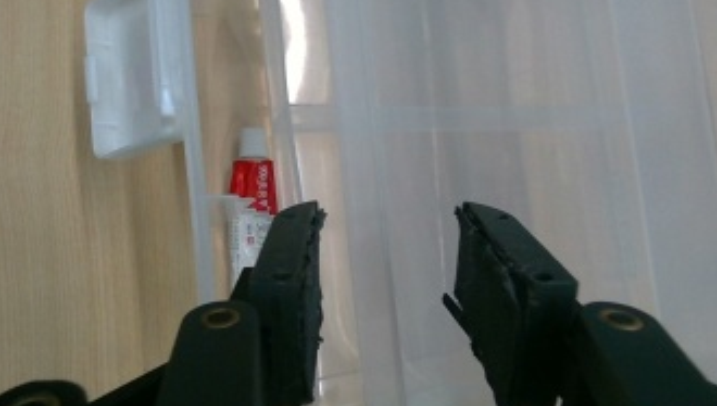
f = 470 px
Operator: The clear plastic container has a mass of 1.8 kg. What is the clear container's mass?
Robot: The clear plastic container has a mass of 1.8 kg.
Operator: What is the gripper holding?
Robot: Nothing
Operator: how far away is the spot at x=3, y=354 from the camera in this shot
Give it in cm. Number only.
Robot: 21.1
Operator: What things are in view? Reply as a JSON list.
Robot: ["red and white tube", "clear plastic container", "black gripper jaws", "wooden surface"]
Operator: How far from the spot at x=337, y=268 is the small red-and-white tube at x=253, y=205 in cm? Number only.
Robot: 7.3
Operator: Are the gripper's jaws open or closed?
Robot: The gripper's jaws are open.
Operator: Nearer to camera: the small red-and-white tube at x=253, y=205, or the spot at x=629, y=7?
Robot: small red-and-white tube at x=253, y=205
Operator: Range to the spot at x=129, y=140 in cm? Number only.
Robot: 18.3
